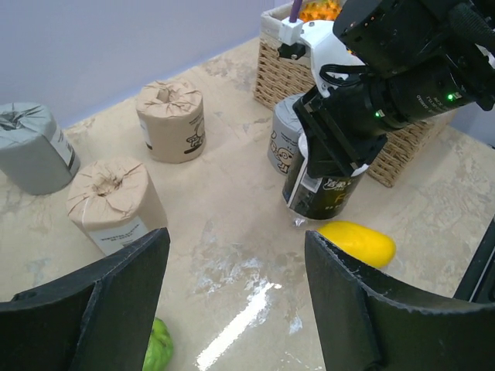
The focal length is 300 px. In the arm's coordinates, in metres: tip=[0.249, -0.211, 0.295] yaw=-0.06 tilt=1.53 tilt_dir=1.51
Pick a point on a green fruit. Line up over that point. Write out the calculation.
Green fruit: at (160, 345)
Where the gripper would land: (239, 355)
Error right in the image ≈ -0.083 m
Error up in the image ≈ -0.002 m
Image right, in the arm's axes = (cos(yaw), sin(yaw)) = (cos(-0.06), sin(-0.06)) = (0.998, -0.060)
Image up, in the arm's axes = (-sin(yaw), cos(yaw)) = (0.060, 0.998)
Move = error right · image right + error up · image up = -0.083 · (0.998, -0.060) + (-0.002) · (0.060, 0.998) = (-0.083, 0.003) m
New position = tip + move = (0.249, -0.211) + (-0.083, 0.003) = (0.166, -0.208) m
Distance to move = √((-0.083)² + 0.003²) = 0.083 m
Lined up to begin with (within 0.02 m)? 0.083 ≥ 0.02, so no
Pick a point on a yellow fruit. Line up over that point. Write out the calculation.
Yellow fruit: at (365, 243)
Where the gripper would land: (239, 355)
Error right in the image ≈ 0.168 m
Error up in the image ≈ 0.125 m
Image right, in the arm's axes = (cos(yaw), sin(yaw)) = (cos(-0.06), sin(-0.06)) = (0.998, -0.060)
Image up, in the arm's axes = (-sin(yaw), cos(yaw)) = (0.060, 0.998)
Move = error right · image right + error up · image up = 0.168 · (0.998, -0.060) + 0.125 · (0.060, 0.998) = (0.175, 0.115) m
New position = tip + move = (0.249, -0.211) + (0.175, 0.115) = (0.424, -0.096) m
Distance to move = √(0.175² + 0.115²) = 0.209 m
Lined up to begin with (within 0.02 m)? 0.209 ≥ 0.02, so no
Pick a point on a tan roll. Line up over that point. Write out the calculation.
Tan roll: at (168, 107)
Where the gripper would land: (239, 355)
Error right in the image ≈ -0.116 m
Error up in the image ≈ 0.321 m
Image right, in the arm's axes = (cos(yaw), sin(yaw)) = (cos(-0.06), sin(-0.06)) = (0.998, -0.060)
Image up, in the arm's axes = (-sin(yaw), cos(yaw)) = (0.060, 0.998)
Move = error right · image right + error up · image up = -0.116 · (0.998, -0.060) + 0.321 · (0.060, 0.998) = (-0.097, 0.327) m
New position = tip + move = (0.249, -0.211) + (-0.097, 0.327) = (0.152, 0.116) m
Distance to move = √((-0.097)² + 0.327²) = 0.341 m
Lined up to begin with (within 0.02 m)? 0.341 ≥ 0.02, so no
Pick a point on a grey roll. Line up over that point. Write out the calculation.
Grey roll: at (39, 158)
Where the gripper would land: (239, 355)
Error right in the image ≈ -0.303 m
Error up in the image ≈ 0.241 m
Image right, in the arm's axes = (cos(yaw), sin(yaw)) = (cos(-0.06), sin(-0.06)) = (0.998, -0.060)
Image up, in the arm's axes = (-sin(yaw), cos(yaw)) = (0.060, 0.998)
Move = error right · image right + error up · image up = -0.303 · (0.998, -0.060) + 0.241 · (0.060, 0.998) = (-0.288, 0.259) m
New position = tip + move = (0.249, -0.211) + (-0.288, 0.259) = (-0.039, 0.048) m
Distance to move = √((-0.288)² + 0.259²) = 0.387 m
Lined up to begin with (within 0.02 m)? 0.387 ≥ 0.02, so no
